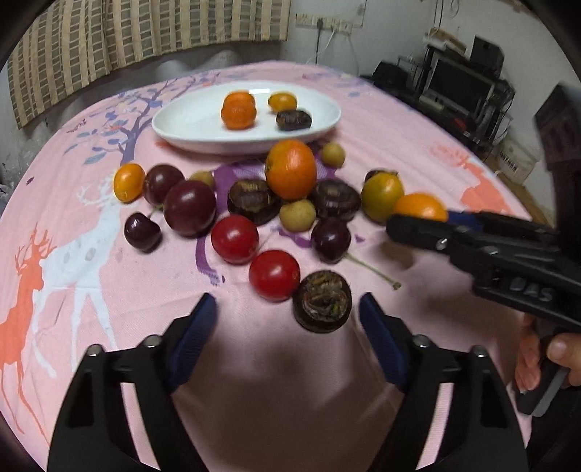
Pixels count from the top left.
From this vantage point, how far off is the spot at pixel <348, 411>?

The image puts the spot at pixel <348, 411> at a depth of 4 in.

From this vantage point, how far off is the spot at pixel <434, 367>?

The image puts the spot at pixel <434, 367> at a depth of 2 in.

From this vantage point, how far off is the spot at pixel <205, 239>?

The image puts the spot at pixel <205, 239> at a depth of 6 in.

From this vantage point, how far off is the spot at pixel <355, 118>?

The image puts the spot at pixel <355, 118> at a depth of 13 in.

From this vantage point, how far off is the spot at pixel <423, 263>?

The image puts the spot at pixel <423, 263> at a depth of 6 in.

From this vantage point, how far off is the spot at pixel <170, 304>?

The image puts the spot at pixel <170, 304> at a depth of 5 in.

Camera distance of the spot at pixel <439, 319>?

The camera depth at the spot at pixel <439, 319> is 5 in.

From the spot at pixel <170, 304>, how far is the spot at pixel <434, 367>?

The direct distance between the spot at pixel <170, 304> and the spot at pixel <434, 367> works out to 6 in.

